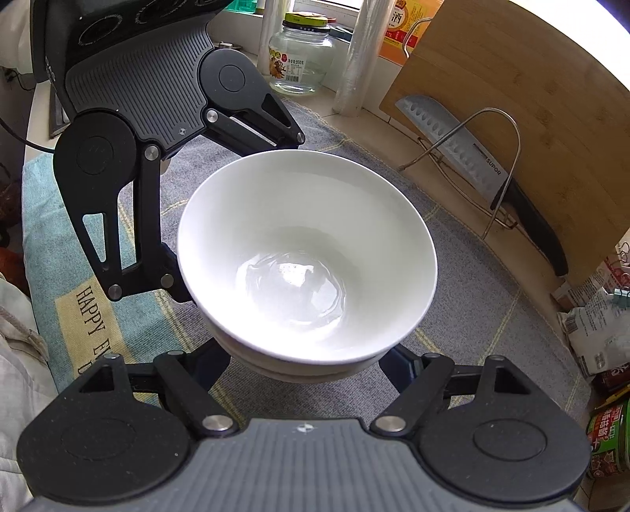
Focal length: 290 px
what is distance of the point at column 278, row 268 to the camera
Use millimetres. About 147 mm.
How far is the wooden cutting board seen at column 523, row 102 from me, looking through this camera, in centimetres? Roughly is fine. 22 cm.
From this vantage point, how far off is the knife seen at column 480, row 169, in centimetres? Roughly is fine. I'd say 29 cm.
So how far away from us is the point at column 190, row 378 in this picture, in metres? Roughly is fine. Around 0.08 m.
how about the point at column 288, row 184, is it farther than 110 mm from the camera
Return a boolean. true
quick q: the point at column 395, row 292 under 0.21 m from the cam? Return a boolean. true
